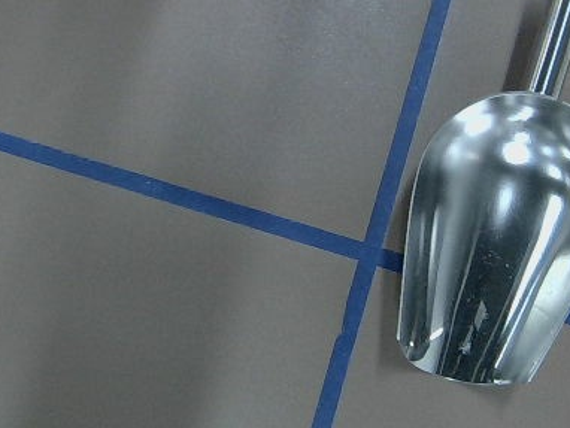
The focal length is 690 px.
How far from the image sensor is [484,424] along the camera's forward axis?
365mm

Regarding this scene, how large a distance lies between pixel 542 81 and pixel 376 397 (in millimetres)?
178

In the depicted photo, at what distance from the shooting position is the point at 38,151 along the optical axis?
0.360 m

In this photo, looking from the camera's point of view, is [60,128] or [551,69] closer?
[551,69]

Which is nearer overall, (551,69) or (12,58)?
(551,69)

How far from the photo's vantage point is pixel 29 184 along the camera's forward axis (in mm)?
358

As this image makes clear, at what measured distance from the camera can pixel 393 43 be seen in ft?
1.239

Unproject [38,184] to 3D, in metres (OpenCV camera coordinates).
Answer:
(-0.130, -0.016, 0.358)

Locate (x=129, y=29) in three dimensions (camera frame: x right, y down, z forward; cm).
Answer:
(-8.5, -10.1, 36.8)

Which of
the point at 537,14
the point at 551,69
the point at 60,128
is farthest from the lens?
the point at 537,14

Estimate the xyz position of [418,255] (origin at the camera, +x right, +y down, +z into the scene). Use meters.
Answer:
(0.065, 0.020, 0.345)

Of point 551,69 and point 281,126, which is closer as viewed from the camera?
point 551,69

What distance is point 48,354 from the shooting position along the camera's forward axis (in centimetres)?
35.2

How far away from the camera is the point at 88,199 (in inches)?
14.16

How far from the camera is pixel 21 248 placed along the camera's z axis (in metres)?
0.355

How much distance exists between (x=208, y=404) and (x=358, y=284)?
0.324 feet

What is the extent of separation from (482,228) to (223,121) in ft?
0.470

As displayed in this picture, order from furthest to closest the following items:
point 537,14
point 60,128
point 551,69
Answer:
point 537,14 → point 60,128 → point 551,69

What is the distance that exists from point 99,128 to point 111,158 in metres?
0.018

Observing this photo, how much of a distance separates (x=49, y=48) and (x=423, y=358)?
0.253 metres

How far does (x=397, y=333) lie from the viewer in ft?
1.161

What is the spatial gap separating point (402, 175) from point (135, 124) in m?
0.146

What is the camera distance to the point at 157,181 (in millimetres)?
363
